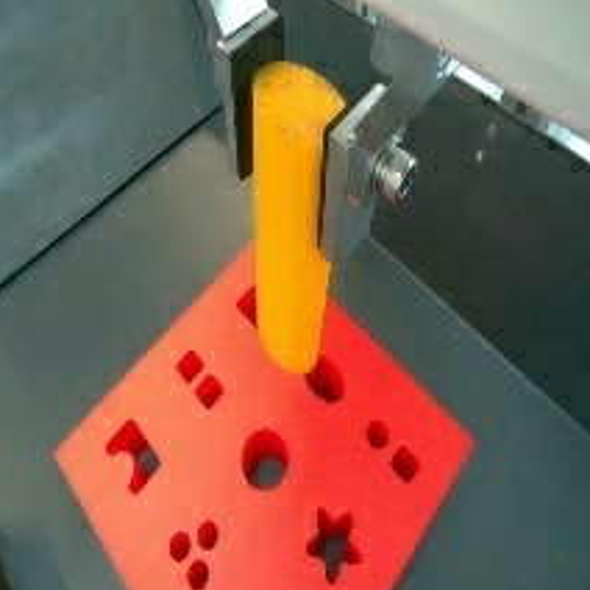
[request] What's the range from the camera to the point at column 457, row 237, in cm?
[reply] Approximately 40.9 centimeters.
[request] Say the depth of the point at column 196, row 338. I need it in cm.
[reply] It's roughly 37.1 centimeters from the lens.
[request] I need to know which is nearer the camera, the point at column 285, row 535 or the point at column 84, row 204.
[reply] The point at column 285, row 535, by the look of it.
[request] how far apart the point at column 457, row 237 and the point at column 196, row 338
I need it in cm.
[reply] My estimate is 24.8 centimeters.
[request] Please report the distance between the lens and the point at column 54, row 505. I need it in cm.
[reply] 36.0 centimeters.
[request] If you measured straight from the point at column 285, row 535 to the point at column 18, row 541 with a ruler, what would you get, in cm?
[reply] roughly 22.7 centimeters
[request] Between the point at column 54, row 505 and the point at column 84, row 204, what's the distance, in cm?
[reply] Just about 25.2 centimeters.
